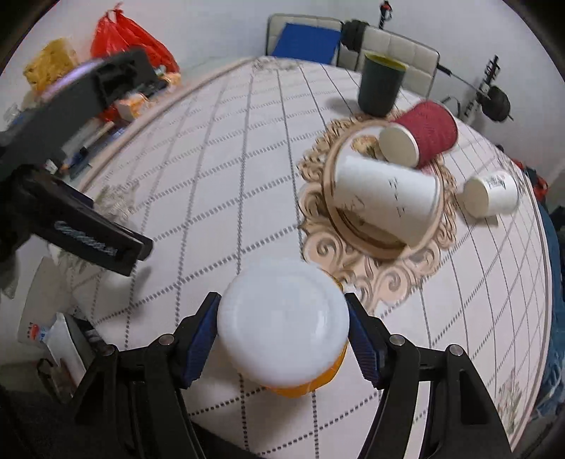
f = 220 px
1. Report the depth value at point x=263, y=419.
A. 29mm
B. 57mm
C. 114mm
C
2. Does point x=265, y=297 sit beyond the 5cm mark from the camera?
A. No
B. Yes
B
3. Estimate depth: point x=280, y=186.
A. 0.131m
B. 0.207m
B
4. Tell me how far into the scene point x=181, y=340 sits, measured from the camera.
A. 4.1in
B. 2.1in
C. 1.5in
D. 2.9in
D
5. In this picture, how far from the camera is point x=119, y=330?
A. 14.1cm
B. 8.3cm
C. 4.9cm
A
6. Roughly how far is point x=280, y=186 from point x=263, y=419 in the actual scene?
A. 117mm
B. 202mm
B
